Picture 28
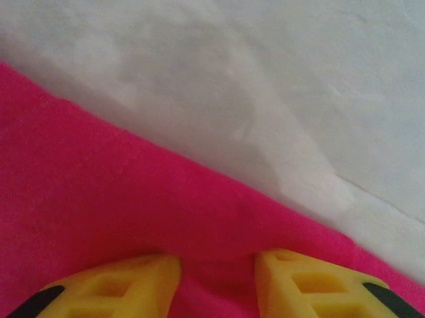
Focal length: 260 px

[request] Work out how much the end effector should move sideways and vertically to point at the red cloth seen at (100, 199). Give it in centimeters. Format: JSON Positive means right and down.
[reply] {"right_cm": -3, "down_cm": -3}
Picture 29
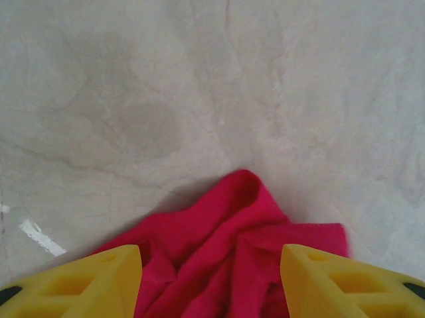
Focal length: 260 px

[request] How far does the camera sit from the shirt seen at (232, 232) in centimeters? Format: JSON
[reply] {"estimate_cm": 16}
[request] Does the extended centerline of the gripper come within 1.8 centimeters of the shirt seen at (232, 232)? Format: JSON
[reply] {"estimate": false}
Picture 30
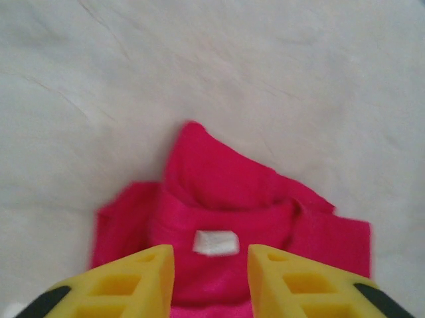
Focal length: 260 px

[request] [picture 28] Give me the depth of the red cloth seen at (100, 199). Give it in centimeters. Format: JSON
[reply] {"estimate_cm": 7}
